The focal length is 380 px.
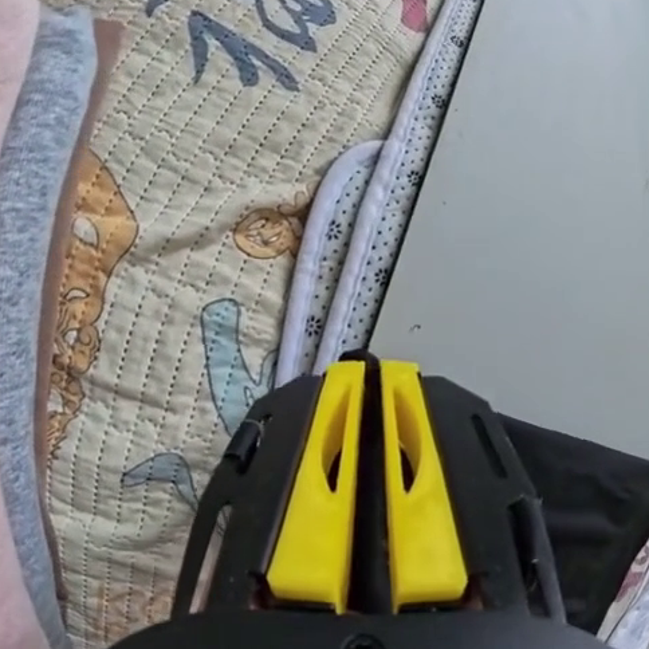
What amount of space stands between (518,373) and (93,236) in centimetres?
38.0

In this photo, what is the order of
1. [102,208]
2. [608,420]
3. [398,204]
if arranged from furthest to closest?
[608,420] → [398,204] → [102,208]

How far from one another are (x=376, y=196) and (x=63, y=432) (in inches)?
11.64

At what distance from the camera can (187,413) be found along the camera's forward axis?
0.857 ft

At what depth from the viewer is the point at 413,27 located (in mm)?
307

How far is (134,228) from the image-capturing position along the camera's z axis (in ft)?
0.807

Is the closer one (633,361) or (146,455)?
(146,455)

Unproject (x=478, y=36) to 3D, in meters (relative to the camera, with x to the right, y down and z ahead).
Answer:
(0.149, -0.308, 0.311)

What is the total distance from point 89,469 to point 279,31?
375 millimetres

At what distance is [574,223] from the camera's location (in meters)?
0.360

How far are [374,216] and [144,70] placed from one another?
22.1cm

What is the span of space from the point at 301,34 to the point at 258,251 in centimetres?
19.6

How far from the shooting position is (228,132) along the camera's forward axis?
268 mm

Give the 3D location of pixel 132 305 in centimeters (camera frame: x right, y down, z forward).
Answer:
(-13.5, -1.5, 24.7)

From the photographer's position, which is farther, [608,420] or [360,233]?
[608,420]

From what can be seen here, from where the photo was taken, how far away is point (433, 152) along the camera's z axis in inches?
11.42

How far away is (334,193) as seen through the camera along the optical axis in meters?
0.285

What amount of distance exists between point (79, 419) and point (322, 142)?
0.917 feet

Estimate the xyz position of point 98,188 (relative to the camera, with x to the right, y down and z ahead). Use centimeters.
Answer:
(-16.5, -10.0, 24.1)

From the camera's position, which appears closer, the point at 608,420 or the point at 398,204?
the point at 398,204

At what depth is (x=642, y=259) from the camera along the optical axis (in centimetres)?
42.8

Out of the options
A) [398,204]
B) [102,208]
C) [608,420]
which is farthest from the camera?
[608,420]

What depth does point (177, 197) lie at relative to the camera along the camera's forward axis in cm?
25.9
